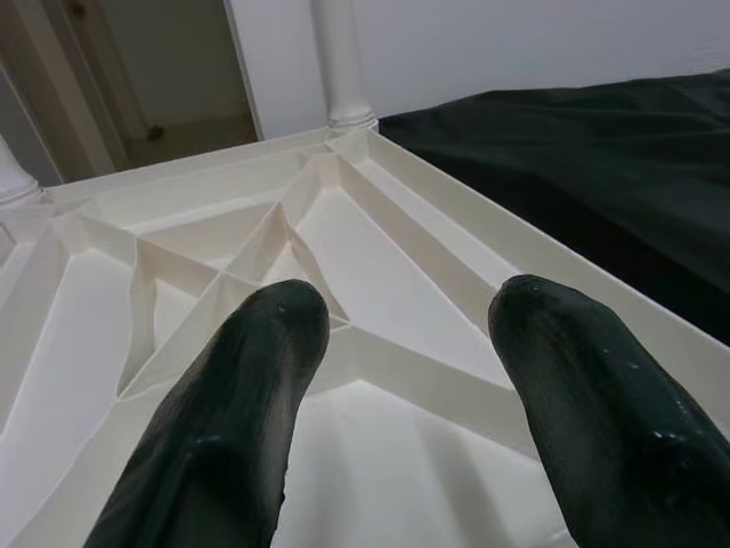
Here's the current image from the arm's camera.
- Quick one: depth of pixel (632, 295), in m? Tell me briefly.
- The distance from the camera to pixel (632, 295) is 0.187 m.
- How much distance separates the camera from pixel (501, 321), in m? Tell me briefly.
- Seen from the camera, pixel (501, 321) lies at a depth of 0.096 m.
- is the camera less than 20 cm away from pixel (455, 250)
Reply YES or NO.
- NO
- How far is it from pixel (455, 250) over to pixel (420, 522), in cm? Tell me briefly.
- A straight line from pixel (455, 250) to pixel (420, 522) would be 15.5 cm long.
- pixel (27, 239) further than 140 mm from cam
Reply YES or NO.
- YES
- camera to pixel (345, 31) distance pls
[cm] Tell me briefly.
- Along the camera's viewing axis, pixel (345, 31) is 44.5 cm out.
